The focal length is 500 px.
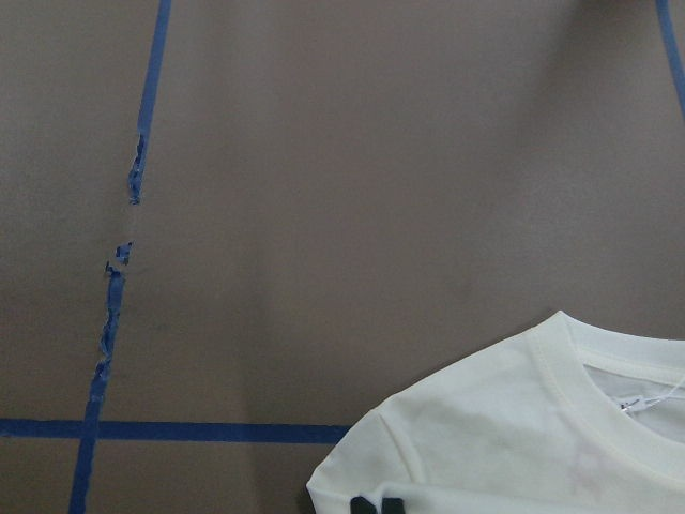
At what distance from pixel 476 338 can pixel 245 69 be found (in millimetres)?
256

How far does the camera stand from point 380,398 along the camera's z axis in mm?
296

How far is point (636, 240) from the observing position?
328 mm

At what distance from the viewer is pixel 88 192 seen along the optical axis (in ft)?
1.12

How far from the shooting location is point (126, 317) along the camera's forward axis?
1.022 feet

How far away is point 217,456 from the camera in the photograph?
284 millimetres

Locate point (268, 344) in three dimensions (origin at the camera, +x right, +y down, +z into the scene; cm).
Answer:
(-4.6, 5.2, 30.6)

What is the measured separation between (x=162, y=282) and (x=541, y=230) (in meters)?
0.25

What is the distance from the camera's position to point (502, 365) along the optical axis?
0.978 ft

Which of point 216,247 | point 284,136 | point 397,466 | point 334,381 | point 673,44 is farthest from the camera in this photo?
point 673,44

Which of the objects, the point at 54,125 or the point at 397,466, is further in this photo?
the point at 54,125

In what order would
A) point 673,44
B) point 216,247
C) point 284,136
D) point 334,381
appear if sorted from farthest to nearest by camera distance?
point 673,44
point 284,136
point 216,247
point 334,381

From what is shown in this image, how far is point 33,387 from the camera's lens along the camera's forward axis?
0.973 feet

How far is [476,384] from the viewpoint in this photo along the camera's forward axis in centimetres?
29.4

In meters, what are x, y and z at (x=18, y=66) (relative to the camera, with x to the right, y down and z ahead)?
(-0.246, -0.146, 0.375)

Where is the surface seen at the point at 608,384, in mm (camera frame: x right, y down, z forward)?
(157, 74, 294)

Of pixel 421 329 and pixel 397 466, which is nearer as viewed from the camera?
pixel 397 466

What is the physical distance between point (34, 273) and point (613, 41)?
1.479 feet

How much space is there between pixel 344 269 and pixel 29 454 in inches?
8.37

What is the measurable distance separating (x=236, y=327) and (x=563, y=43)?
32.4cm

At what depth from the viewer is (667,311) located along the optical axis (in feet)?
1.02

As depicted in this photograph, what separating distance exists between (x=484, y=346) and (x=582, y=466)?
0.08 meters

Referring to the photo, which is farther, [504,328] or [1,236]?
[1,236]
